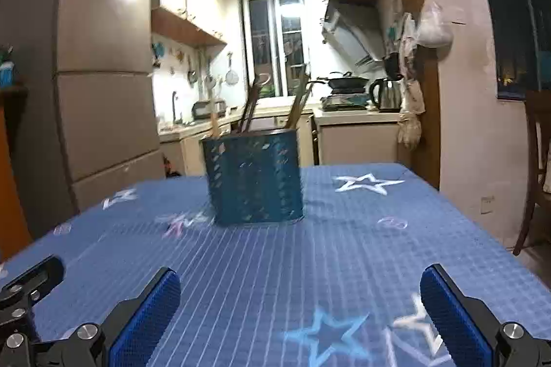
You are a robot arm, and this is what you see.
Width across the blue utensil holder at column 252, row 170, please. No need to be exact.
Answer:
14 cm.
distance camera the blue utensil holder at column 252, row 170
No need to be exact.
Answer:
44 cm.
